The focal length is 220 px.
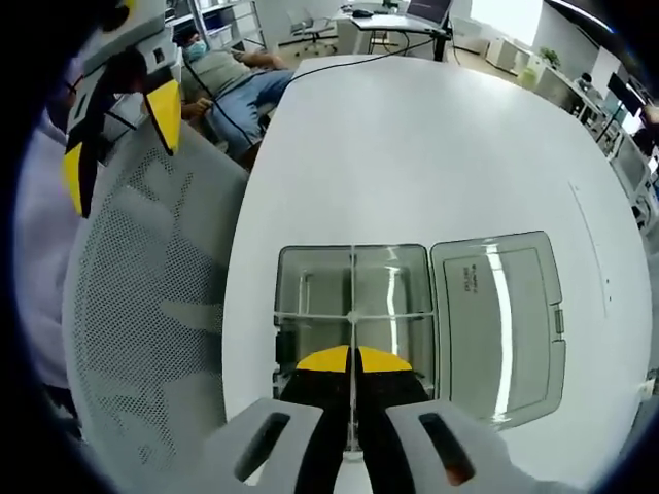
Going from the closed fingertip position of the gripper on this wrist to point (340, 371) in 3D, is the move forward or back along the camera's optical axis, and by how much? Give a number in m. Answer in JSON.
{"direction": "back", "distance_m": 0.046}

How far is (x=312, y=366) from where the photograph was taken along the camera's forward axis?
84mm

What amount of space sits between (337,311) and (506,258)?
159 mm

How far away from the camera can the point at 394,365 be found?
8.6cm

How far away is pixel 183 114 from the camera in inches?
26.63

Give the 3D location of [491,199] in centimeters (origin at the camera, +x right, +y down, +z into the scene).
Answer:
(19.1, -6.8, 23.2)

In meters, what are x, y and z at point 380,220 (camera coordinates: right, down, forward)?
(0.037, -0.032, 0.227)

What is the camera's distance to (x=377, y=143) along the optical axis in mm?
273

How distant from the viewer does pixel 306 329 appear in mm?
187

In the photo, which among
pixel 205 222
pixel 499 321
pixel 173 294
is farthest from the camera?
pixel 205 222

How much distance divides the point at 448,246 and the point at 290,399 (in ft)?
0.516

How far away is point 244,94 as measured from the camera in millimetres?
732

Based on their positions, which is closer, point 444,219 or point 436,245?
point 436,245

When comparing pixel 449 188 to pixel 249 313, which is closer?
pixel 249 313

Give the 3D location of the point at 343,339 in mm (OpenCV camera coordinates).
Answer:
(-2, 79, 183)

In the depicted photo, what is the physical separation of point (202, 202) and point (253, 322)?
6.18 inches

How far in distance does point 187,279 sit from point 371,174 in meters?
0.251

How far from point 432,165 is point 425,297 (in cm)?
18.8

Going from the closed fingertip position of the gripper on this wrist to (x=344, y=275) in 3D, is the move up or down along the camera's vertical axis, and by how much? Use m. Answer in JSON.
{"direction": "up", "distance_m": 0.032}

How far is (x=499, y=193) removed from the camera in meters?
0.235

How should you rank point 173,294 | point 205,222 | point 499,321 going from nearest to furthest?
point 499,321 < point 173,294 < point 205,222

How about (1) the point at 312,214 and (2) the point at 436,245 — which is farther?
(1) the point at 312,214

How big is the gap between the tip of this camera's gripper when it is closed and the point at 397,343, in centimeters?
6.9

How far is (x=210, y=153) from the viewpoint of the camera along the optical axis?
22.1cm

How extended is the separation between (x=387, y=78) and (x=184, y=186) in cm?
44.8

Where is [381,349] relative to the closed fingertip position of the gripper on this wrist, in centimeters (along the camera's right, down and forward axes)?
(2.1, 3.3, 5.1)

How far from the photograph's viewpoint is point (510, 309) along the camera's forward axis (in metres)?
0.136
